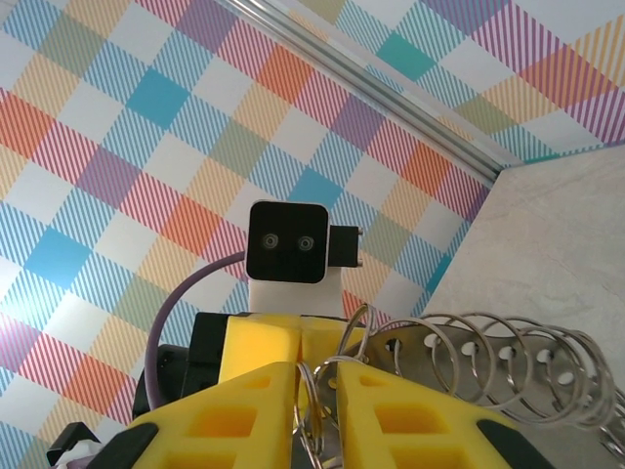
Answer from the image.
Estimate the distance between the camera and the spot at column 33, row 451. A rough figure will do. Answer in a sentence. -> As far as I can tell, the spot at column 33, row 451 is 71cm from the camera.
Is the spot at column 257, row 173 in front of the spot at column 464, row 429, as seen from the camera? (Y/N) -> N.
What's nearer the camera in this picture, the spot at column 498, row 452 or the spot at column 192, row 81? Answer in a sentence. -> When the spot at column 498, row 452 and the spot at column 192, row 81 are compared by distance to the camera, the closer is the spot at column 498, row 452.
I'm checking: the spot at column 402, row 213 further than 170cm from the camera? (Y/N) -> N.
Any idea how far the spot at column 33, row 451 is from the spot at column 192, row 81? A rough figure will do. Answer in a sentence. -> The spot at column 192, row 81 lies at a distance from the spot at column 33, row 451 of about 75cm.
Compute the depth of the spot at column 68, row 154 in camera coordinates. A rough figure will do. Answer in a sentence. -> The spot at column 68, row 154 appears at a camera distance of 70cm.
